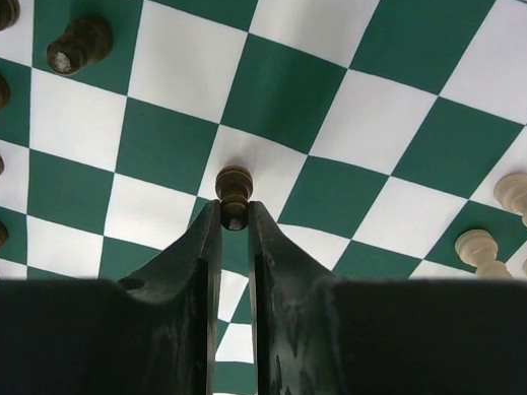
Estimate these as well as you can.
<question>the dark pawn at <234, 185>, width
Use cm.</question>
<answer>1.2 centimetres</answer>
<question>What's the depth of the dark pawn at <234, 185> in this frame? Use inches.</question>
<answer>6.0 inches</answer>
